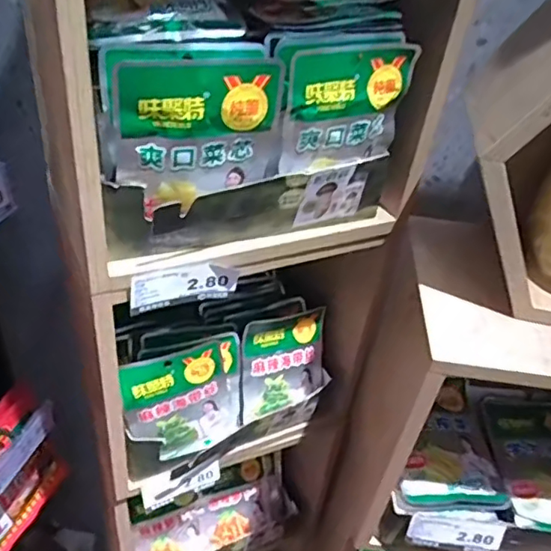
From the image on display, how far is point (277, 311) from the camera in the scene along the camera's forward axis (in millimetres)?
674

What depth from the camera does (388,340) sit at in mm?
564

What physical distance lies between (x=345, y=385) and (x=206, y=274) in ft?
0.930

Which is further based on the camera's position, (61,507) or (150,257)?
(61,507)

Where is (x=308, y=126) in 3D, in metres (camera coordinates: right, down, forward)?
(0.024, -0.110, 0.413)

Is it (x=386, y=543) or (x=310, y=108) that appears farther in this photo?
(x=386, y=543)

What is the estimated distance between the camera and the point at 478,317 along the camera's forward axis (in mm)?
458

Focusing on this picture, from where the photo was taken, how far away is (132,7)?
0.359 meters

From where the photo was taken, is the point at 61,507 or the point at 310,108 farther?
the point at 61,507

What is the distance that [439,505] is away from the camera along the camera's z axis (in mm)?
574

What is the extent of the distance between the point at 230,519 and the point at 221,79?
68.7 centimetres

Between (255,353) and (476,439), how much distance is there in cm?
26.4

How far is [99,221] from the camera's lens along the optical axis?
389 millimetres

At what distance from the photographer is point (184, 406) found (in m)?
0.574

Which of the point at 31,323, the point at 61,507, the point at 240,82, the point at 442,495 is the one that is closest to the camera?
the point at 240,82

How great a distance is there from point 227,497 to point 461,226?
542mm

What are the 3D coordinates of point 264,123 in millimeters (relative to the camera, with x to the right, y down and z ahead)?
(-8, -107, 396)

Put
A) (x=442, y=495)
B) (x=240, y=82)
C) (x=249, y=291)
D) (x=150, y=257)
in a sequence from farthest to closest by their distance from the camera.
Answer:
(x=249, y=291), (x=442, y=495), (x=150, y=257), (x=240, y=82)

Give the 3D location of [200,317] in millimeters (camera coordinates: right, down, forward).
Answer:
(-87, 49, 649)

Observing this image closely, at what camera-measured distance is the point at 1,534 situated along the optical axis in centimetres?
72.8

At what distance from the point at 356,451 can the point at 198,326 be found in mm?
275

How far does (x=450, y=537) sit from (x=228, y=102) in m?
0.455

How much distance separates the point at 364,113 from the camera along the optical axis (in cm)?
42.6
